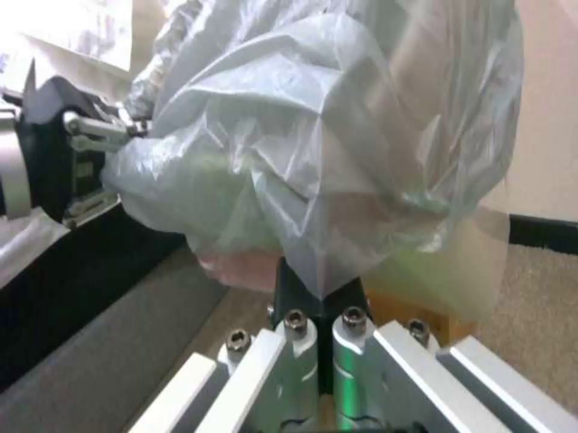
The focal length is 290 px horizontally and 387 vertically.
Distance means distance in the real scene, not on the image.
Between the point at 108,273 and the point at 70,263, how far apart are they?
0.064 metres

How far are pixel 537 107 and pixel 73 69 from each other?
762 mm

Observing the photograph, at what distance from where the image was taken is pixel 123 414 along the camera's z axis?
1.858ft

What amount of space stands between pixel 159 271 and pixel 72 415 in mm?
229

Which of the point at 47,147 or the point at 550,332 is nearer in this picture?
the point at 47,147

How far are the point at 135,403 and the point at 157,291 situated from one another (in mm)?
169

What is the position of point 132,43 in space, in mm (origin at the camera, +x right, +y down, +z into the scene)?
(-199, -168, 371)

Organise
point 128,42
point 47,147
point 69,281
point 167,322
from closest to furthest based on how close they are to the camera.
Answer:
point 47,147 < point 128,42 < point 69,281 < point 167,322

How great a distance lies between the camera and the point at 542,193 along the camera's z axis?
56.4 centimetres

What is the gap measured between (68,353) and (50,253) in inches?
5.47

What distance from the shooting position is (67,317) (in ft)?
1.580

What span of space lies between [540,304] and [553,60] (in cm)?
31.5

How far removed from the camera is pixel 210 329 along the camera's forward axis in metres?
0.723

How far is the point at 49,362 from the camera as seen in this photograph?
0.470m

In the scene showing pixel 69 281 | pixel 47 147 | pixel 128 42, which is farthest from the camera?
pixel 69 281

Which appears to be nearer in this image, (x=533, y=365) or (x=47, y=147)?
(x=47, y=147)

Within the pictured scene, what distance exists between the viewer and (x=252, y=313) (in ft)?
2.376

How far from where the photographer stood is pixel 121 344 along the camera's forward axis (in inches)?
21.92

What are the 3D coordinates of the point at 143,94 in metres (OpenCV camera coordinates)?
(-0.127, -0.081, 0.254)

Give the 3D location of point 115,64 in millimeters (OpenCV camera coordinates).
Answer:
(-227, -152, 380)

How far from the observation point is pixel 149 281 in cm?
59.6

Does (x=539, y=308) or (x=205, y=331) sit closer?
(x=539, y=308)

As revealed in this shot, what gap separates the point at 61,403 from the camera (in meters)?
0.486
